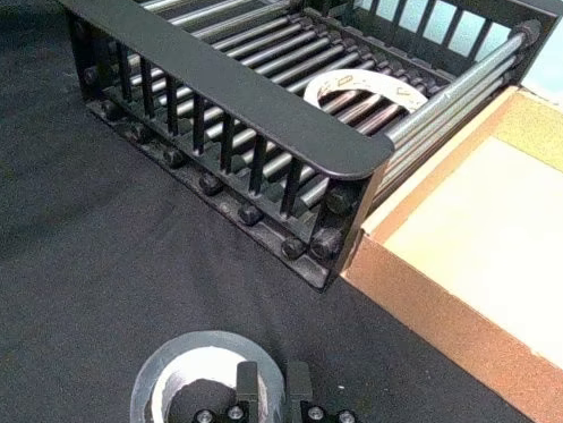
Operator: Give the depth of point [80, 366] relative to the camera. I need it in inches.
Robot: 7.3 in.
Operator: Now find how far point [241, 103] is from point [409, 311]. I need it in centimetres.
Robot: 12.5 cm.
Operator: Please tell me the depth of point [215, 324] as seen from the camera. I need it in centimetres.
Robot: 20.9 cm.
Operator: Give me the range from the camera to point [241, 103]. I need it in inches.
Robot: 7.3 in.
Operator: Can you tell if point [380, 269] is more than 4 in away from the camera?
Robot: Yes.
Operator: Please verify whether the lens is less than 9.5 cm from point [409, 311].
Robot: No.
